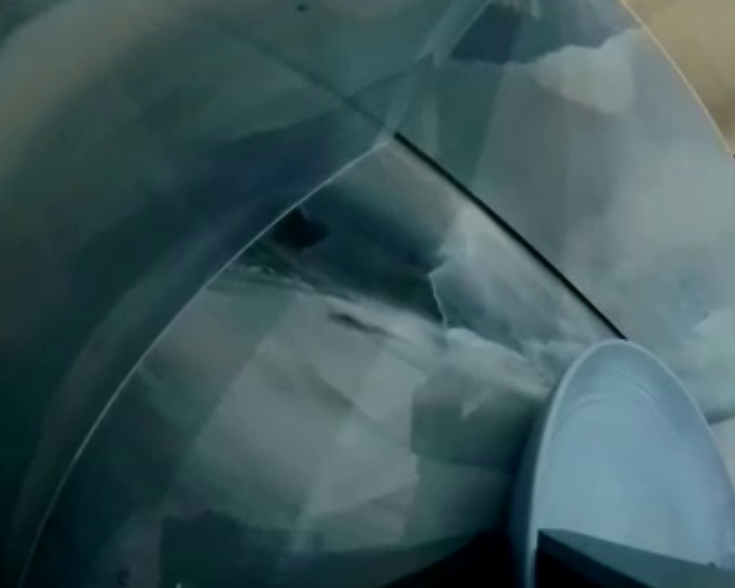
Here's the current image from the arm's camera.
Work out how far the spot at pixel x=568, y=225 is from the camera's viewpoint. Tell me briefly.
178 mm from the camera.
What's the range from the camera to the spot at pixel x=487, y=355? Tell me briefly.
Maybe 136 mm.
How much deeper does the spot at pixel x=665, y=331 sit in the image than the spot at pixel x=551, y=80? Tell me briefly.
40 mm more distance.
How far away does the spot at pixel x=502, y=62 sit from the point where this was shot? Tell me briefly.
It's roughly 146 mm from the lens.
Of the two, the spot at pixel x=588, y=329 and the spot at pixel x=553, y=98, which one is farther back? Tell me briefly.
The spot at pixel x=588, y=329 is further.
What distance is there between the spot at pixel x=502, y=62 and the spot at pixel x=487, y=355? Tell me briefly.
Roughly 144 mm.
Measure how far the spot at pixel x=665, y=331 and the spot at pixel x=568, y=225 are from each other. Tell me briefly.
Looks like 118 mm.
